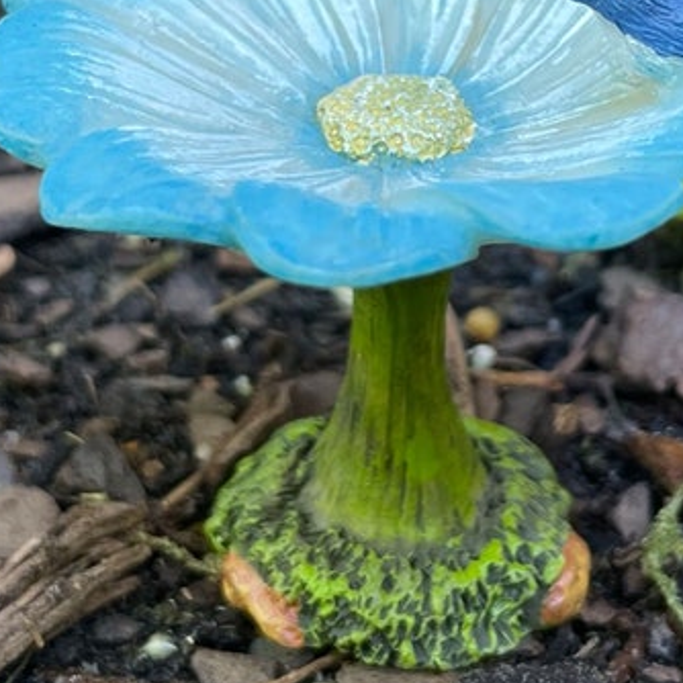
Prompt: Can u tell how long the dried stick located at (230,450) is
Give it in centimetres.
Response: ~1.8 cm

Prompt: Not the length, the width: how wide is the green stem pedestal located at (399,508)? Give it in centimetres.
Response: ~3.5 cm

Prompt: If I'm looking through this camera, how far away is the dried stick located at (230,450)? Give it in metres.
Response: ~0.246 m

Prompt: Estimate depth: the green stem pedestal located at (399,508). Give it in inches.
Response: ~9.0 in

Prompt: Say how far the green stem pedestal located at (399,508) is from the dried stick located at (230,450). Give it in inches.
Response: ~1.0 in

